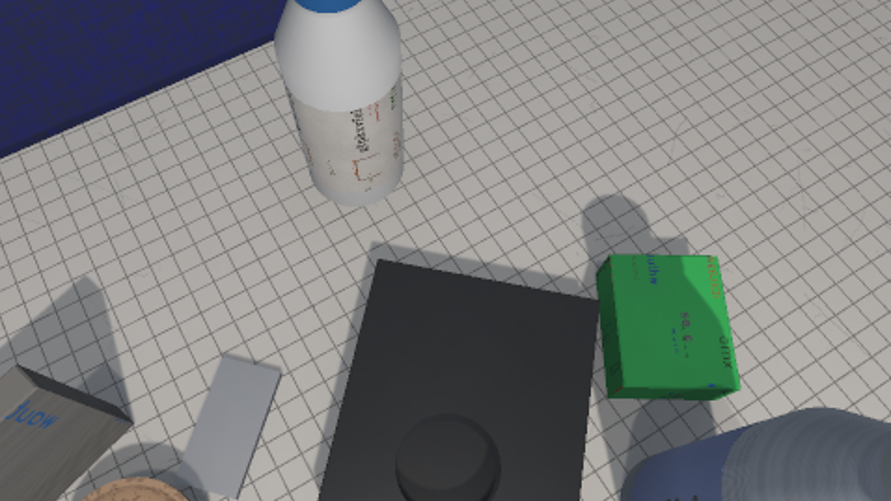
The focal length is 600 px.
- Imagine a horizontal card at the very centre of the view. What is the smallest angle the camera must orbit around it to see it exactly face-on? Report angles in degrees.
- ~26°
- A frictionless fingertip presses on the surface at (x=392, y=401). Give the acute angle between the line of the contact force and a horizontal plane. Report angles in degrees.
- ~90°
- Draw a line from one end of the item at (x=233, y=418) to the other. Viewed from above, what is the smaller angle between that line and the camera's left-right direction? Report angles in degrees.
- ~76°
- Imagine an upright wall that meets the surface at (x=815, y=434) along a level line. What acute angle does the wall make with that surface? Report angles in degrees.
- ~21°
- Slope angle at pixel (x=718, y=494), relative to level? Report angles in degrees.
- ~90°
